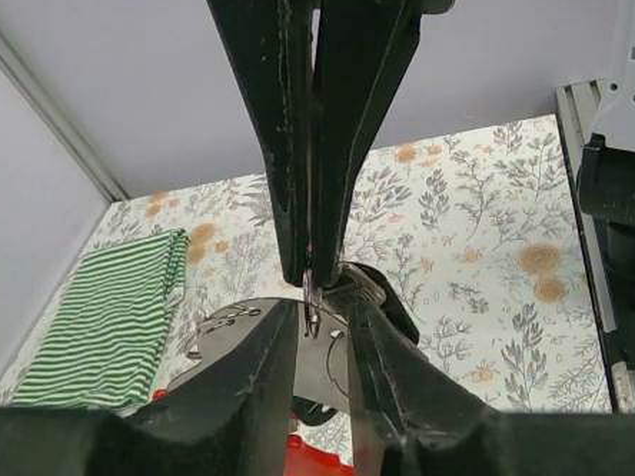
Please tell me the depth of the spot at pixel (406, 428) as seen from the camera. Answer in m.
0.067

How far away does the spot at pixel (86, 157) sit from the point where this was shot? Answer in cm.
93.2

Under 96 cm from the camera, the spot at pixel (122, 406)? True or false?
True.

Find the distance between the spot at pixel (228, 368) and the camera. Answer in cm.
9.5

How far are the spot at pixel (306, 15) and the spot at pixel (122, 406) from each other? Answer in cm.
56.3

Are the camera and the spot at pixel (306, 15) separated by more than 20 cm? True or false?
False.

